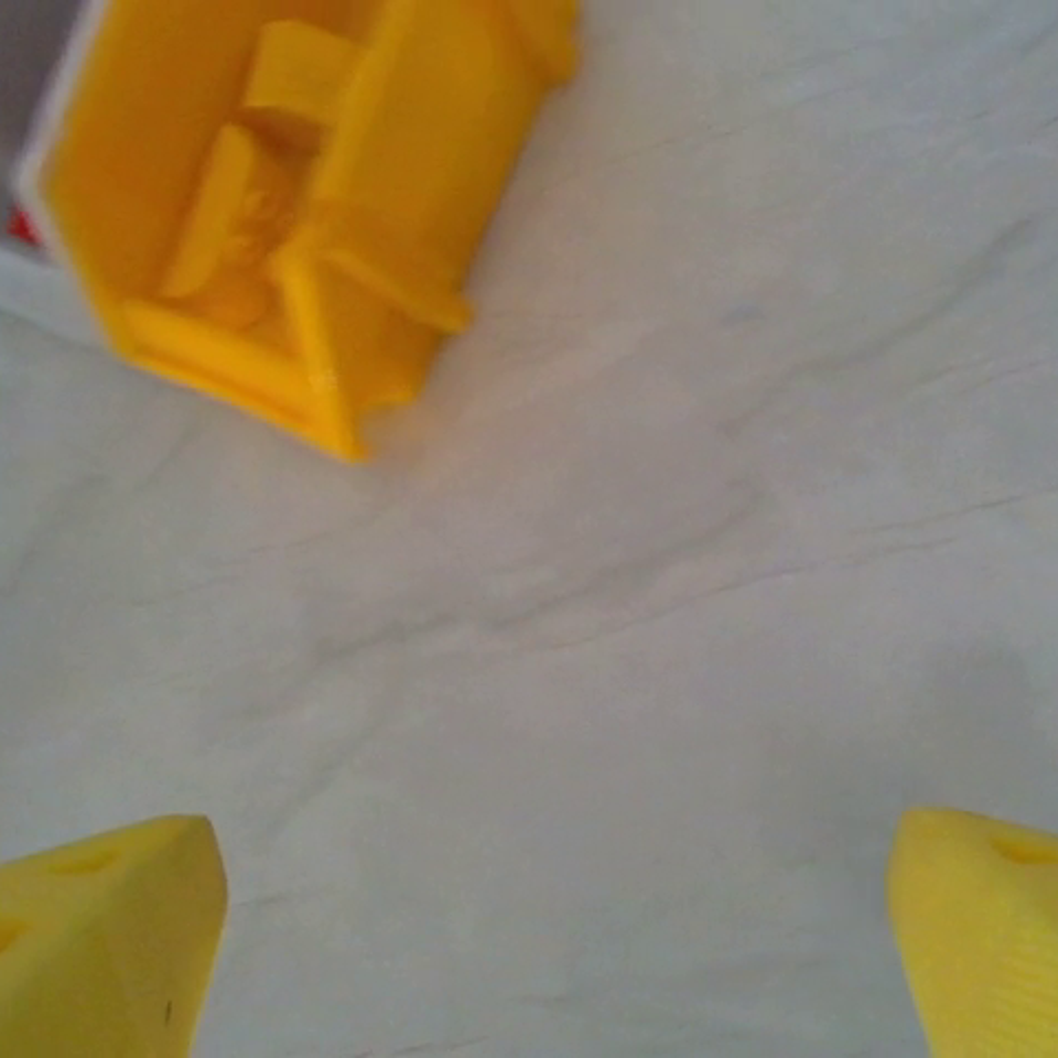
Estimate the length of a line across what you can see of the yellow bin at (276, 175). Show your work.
True size ~ 13.2 cm
Opposite edges: (79, 73), (479, 237)
Size in the image = sqrt((479 - 79)**2 + (237 - 73)**2) = 432 px
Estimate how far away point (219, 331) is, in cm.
27.7
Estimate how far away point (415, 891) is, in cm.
26.0
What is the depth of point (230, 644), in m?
0.307
